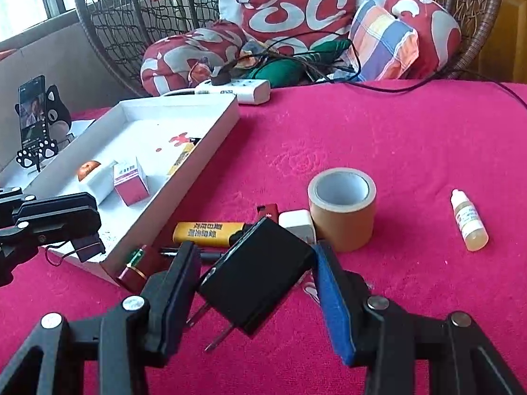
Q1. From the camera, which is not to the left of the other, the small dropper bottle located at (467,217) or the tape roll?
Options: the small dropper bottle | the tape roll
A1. the small dropper bottle

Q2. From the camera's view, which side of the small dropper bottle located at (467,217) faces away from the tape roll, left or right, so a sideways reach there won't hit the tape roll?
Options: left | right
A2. right

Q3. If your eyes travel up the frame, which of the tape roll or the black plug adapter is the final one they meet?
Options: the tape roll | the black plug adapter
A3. the tape roll

